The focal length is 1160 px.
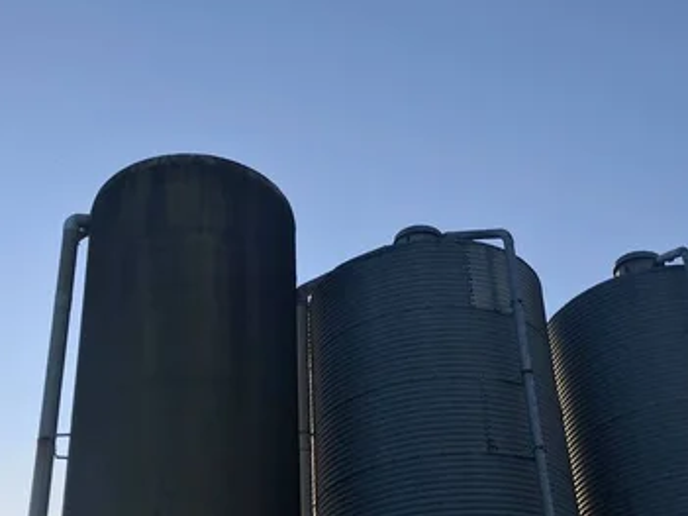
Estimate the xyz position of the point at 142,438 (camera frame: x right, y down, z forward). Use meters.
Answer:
(-3.29, 2.94, 18.79)

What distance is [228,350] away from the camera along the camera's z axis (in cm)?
1993

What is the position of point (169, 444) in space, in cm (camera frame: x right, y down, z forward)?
(-283, 302, 1872)

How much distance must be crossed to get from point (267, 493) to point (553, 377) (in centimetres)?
731

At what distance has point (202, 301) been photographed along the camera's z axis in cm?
2024

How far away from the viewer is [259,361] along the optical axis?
66.4 feet

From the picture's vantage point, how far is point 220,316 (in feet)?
66.2

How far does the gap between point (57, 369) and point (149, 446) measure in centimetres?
335

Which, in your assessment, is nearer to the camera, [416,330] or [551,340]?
[416,330]

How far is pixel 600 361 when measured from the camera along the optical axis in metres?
24.0

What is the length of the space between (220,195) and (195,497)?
6013 mm

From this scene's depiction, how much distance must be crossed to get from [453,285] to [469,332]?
1.04 meters

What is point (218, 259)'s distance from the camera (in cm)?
2084

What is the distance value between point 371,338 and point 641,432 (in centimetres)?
571

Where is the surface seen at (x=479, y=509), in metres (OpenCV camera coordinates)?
(2.29, 4.25, 19.64)

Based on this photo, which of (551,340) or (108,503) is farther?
(551,340)

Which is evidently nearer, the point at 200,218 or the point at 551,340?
the point at 200,218

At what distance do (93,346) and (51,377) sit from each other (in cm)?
127

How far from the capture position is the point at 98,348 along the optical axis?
795 inches

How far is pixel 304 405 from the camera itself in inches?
903

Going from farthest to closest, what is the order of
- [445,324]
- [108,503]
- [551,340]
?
1. [551,340]
2. [445,324]
3. [108,503]

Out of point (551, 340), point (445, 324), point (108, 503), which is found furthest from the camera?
point (551, 340)

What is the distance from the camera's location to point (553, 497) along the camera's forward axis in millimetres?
20574
